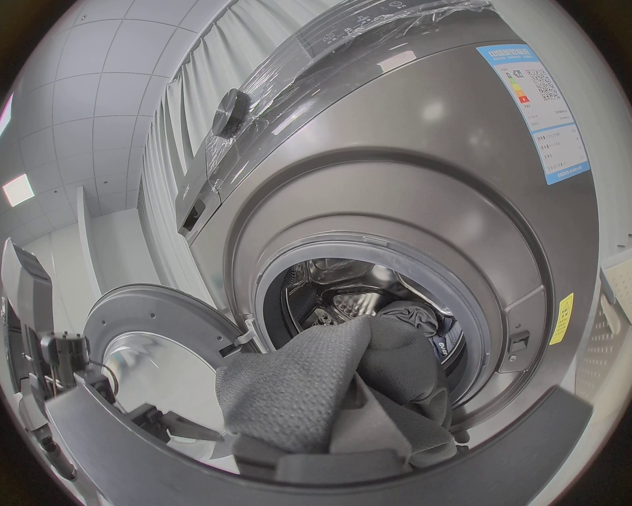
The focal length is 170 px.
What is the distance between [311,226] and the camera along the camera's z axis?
16.8 cm

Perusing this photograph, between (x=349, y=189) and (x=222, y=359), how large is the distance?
338mm

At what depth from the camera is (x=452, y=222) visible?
104 millimetres

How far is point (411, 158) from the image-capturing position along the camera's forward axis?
102 mm

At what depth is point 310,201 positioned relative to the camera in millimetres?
157

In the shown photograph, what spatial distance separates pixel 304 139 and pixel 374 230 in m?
0.098

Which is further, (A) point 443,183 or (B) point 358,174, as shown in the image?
(B) point 358,174

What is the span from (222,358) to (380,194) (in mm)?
349

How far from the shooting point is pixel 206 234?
26.9 centimetres

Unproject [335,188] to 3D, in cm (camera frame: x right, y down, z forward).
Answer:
(1.6, -5.5, 14.1)

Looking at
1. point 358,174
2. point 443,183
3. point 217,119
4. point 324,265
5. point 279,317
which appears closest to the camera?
point 443,183

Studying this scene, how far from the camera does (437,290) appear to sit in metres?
0.121

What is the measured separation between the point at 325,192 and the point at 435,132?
0.099 m

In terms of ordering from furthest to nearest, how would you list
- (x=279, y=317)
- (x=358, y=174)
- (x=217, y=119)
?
(x=279, y=317) > (x=217, y=119) > (x=358, y=174)

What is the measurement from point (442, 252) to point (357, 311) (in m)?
0.456

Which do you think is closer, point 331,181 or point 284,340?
point 331,181

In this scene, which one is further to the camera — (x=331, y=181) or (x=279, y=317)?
(x=279, y=317)

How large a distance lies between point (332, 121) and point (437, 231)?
11.8 cm

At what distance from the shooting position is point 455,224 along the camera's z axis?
0.103 metres

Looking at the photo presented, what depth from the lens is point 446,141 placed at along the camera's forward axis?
0.085 m

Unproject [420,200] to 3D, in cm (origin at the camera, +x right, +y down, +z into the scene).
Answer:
(7.7, -3.8, 11.2)

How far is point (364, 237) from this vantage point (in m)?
0.141

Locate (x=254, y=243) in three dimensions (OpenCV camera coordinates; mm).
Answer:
(-81, -12, 218)
